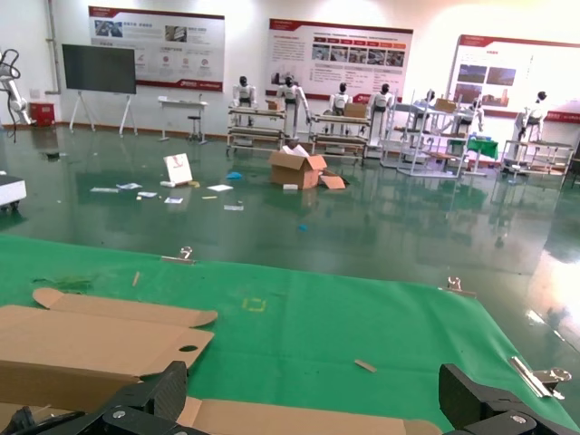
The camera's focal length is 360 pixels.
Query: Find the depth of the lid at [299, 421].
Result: 40cm
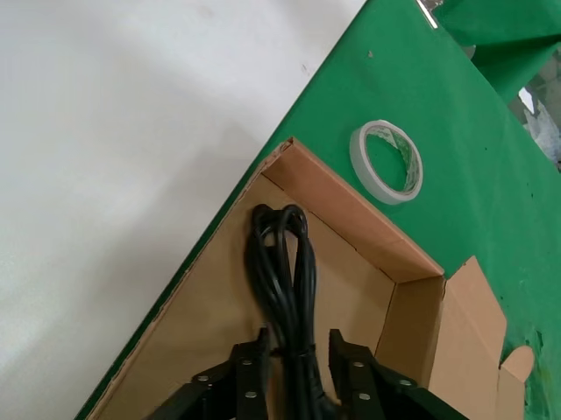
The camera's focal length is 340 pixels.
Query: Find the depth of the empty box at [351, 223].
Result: 29cm
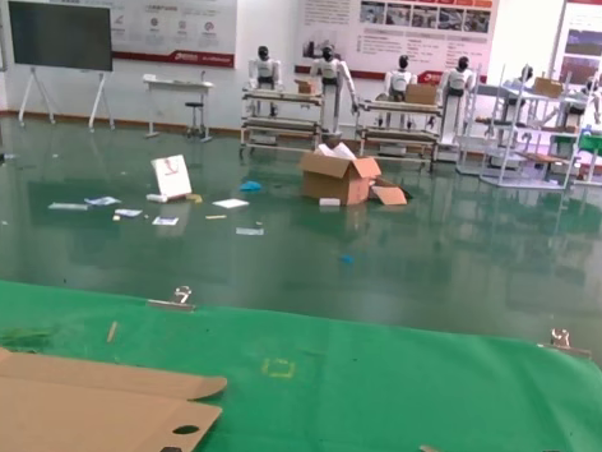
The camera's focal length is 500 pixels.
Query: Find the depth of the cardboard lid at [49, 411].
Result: 48cm
